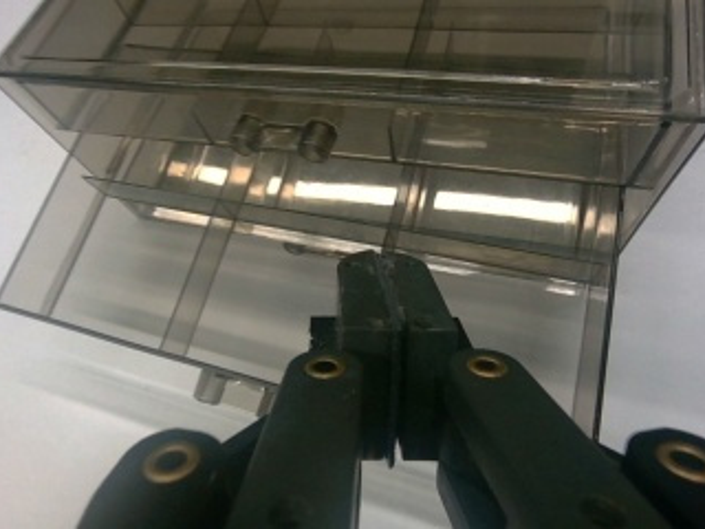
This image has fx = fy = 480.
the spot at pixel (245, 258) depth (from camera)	24 centimeters
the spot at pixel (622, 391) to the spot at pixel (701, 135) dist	11 centimeters
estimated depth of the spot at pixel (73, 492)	20 centimeters
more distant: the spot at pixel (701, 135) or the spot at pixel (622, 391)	the spot at pixel (622, 391)
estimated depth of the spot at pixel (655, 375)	19 centimeters
